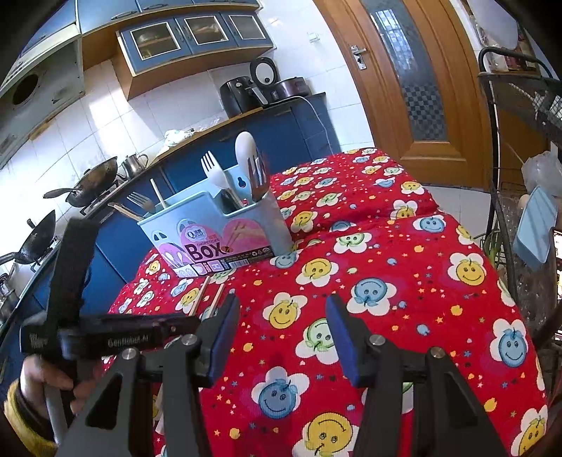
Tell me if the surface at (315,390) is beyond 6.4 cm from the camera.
yes
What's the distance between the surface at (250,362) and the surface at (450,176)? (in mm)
1547 mm
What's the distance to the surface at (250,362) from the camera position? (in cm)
14.9 cm
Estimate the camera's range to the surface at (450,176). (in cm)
105.0 cm
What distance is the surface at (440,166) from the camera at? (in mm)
1058 mm
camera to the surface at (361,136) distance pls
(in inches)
53.1 in
